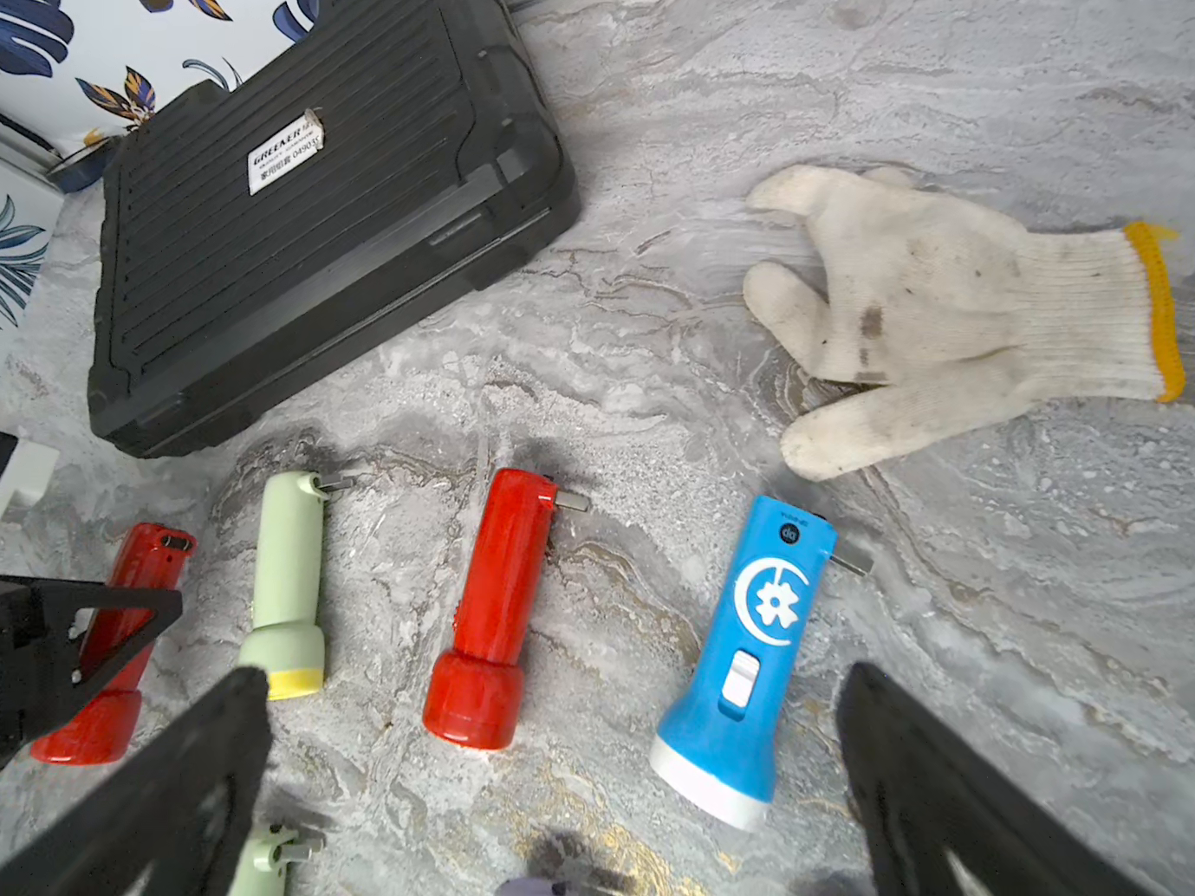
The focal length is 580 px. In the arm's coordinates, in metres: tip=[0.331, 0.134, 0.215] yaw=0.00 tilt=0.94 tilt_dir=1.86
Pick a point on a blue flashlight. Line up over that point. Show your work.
Blue flashlight: pixel (714, 742)
Spot straight below the gripper: (713, 669)
Error right in the picture ~ -0.001 m
Error up in the picture ~ -0.024 m
Picture right, in the arm's axes = (cos(yaw), sin(yaw)) = (cos(0.00), sin(0.00)) = (1.000, 0.000)
Picture up, in the arm's axes = (-sin(yaw), cos(yaw)) = (0.000, 1.000)
Move = error right * picture right + error up * picture up = -0.001 * (1.000, 0.000) + (-0.024) * (0.000, 1.000) = (-0.001, -0.024) m
Target = tip + move = (0.331, 0.134) + (-0.001, -0.024) = (0.330, 0.110) m
Distance to move = sqrt((-0.001)**2 + (-0.024)**2) = 0.024 m
Already lined up (within 0.02 m)? 0.024 >= 0.02, so no
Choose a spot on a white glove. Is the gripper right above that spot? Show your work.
White glove: pixel (985, 316)
Spot straight below the gripper: (713, 669)
Error right in the picture ~ 0.133 m
Error up in the picture ~ 0.136 m
Picture right, in the arm's axes = (cos(yaw), sin(yaw)) = (cos(0.00), sin(0.00)) = (1.000, 0.000)
Picture up, in the arm's axes = (-sin(yaw), cos(yaw)) = (0.000, 1.000)
Move = error right * picture right + error up * picture up = 0.133 * (1.000, 0.000) + 0.136 * (0.000, 1.000) = (0.133, 0.136) m
Target = tip + move = (0.331, 0.134) + (0.133, 0.136) = (0.464, 0.270) m
Distance to move = sqrt(0.133**2 + 0.136**2) = 0.190 m
Lined up (within 0.02 m)? 0.190 >= 0.02, so no
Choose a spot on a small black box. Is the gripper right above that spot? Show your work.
Small black box: pixel (321, 200)
Spot straight below the gripper: (713, 669)
Error right in the picture ~ -0.218 m
Error up in the picture ~ 0.254 m
Picture right, in the arm's axes = (cos(yaw), sin(yaw)) = (cos(0.00), sin(0.00)) = (1.000, 0.000)
Picture up, in the arm's axes = (-sin(yaw), cos(yaw)) = (0.000, 1.000)
Move = error right * picture right + error up * picture up = -0.218 * (1.000, 0.000) + 0.254 * (0.000, 1.000) = (-0.218, 0.254) m
Target = tip + move = (0.331, 0.134) + (-0.218, 0.254) = (0.113, 0.388) m
Distance to move = sqrt((-0.218)**2 + 0.254**2) = 0.335 m
Lined up (within 0.02 m)? 0.335 >= 0.02, so no
